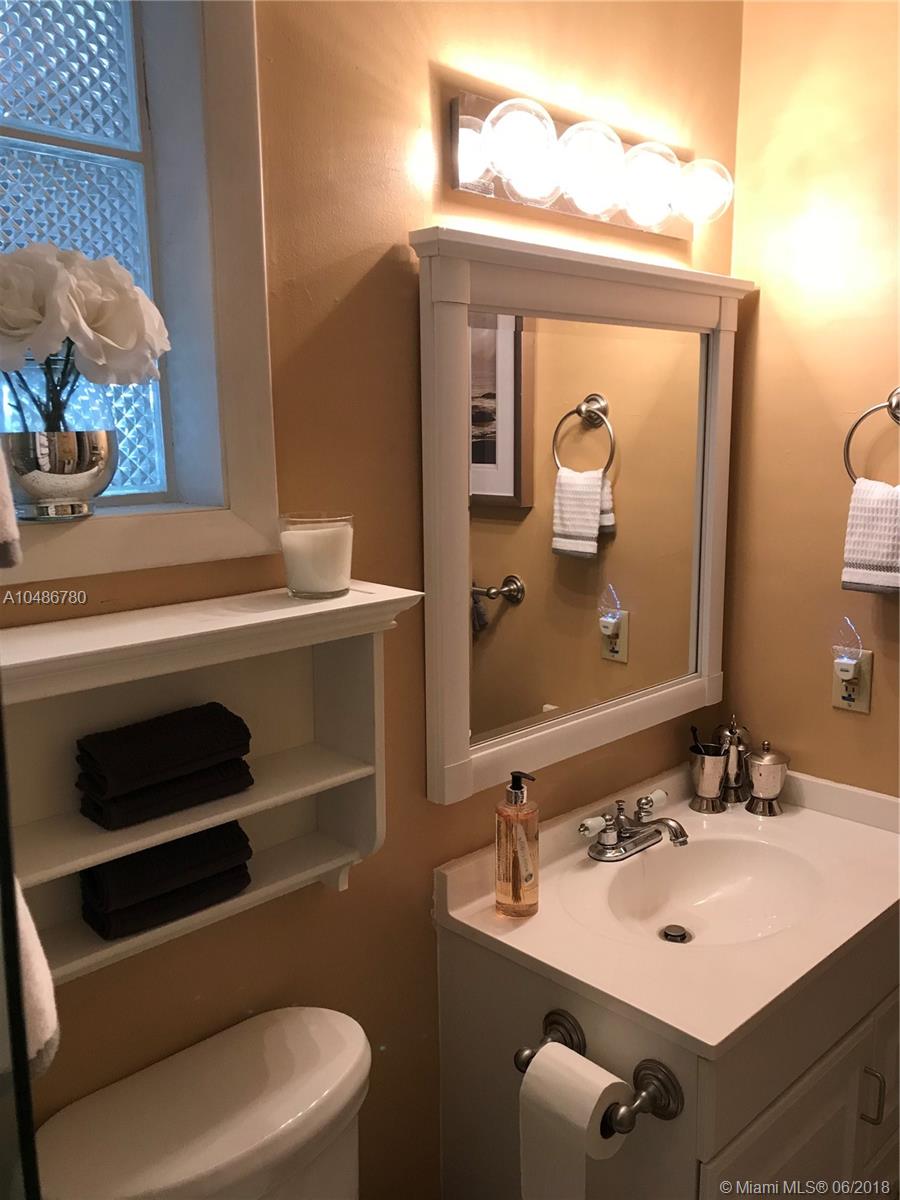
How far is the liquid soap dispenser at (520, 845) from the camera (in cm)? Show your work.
Opposite edges: (517, 771), (517, 918)
Actual size ≈ 22.5 cm
Size in the image = 918 − 771 = 147 px
Focal length ≈ 970 px
Depth = focal length × actual size ÷ size in the image = 970 × 22.5 ÷ 147 = 148.5 cm
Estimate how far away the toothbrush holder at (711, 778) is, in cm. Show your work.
Opposite edges: (708, 743), (708, 814)
Actual size ≈ 13.6 cm
Size in the image = 814 − 743 = 71 px
Depth = focal length × actual size ÷ size in the image = 970 × 13.6 ÷ 71 = 185.8 cm
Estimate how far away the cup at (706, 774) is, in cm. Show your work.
Opposite edges: (708, 744), (708, 814)
Actual size ≈ 13.5 cm
Size in the image = 814 − 744 = 70 px
Depth = focal length × actual size ÷ size in the image = 970 × 13.5 ÷ 70 = 187.1 cm
